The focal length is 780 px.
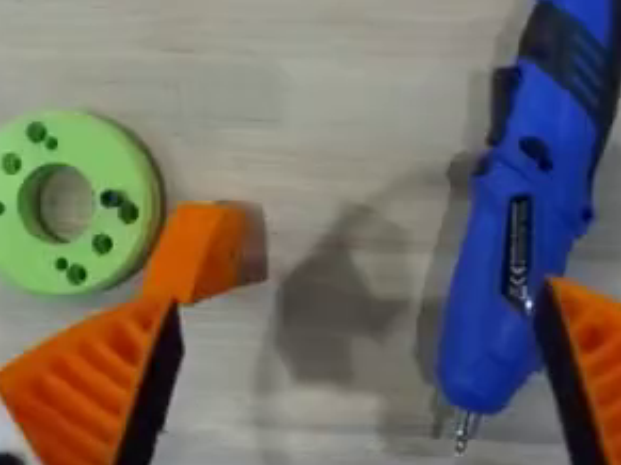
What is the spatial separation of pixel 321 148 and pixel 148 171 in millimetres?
83

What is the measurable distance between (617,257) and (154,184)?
22.1 cm

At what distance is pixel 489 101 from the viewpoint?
36.7 centimetres

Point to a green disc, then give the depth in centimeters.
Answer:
(65, 203), 38.9 centimeters

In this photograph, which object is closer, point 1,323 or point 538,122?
point 538,122

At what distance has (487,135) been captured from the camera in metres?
0.365

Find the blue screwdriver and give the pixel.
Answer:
(523, 299)

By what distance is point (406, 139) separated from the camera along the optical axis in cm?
37.2

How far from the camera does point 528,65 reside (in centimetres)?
33.3

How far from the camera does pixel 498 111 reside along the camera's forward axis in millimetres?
344

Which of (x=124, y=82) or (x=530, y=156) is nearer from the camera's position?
(x=530, y=156)

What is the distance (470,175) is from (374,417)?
4.92 inches

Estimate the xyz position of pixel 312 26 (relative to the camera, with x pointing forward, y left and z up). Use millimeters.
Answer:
(377, -1, 98)

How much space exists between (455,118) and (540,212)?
0.070m

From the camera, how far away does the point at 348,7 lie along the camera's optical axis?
1.229ft

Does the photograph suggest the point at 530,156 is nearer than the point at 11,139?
Yes

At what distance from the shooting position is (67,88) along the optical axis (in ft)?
1.283

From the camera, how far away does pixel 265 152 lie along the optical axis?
1.245 ft

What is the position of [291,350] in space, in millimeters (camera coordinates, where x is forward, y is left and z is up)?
(379, 9, -58)
